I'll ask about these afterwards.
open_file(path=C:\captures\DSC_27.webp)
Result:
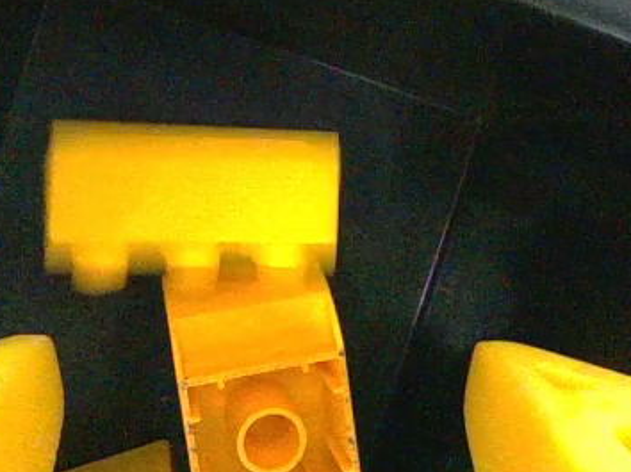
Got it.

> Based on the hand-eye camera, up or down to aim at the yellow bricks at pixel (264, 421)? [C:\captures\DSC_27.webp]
down
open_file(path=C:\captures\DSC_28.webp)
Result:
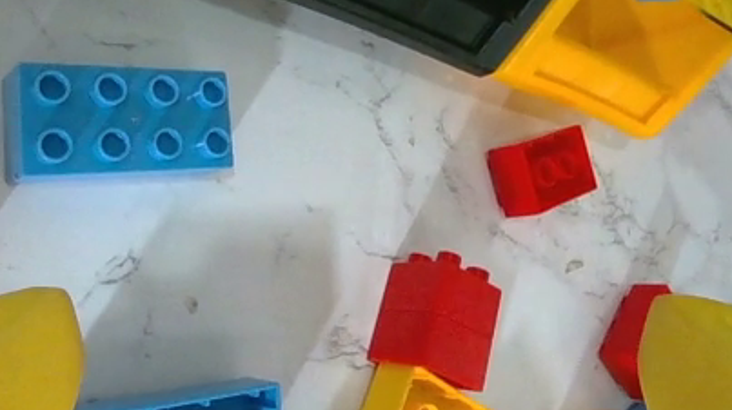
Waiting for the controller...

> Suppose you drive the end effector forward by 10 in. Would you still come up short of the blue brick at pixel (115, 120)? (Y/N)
N
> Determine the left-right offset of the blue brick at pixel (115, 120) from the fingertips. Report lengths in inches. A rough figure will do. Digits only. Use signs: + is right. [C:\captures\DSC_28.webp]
-3
